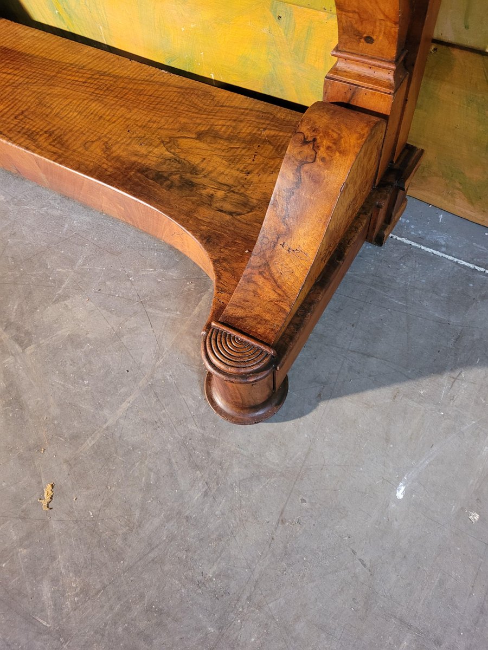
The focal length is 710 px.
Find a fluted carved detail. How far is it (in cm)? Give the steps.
Location: (236, 351)
Endpoints: (204, 340), (272, 365)
Span in the image = sqrt((272 - 204)**2 + (365 - 340)**2) = 72 px
Physical span ~ 8.2 cm
Distance = focal length * physical span / span in the image = 710 * 8.2 / 72 = 80.9 cm
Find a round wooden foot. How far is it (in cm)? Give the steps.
Location: (238, 405)
Endpoints: (205, 395), (280, 407)
Span in the image = sqrt((280 - 205)**2 + (407 - 395)**2) = 76 px
Physical span ~ 9.9 cm
Distance = focal length * physical span / span in the image = 710 * 9.9 / 76 = 92.5 cm
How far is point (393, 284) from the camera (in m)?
1.031
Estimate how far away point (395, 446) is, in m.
0.906
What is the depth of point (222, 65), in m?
1.089
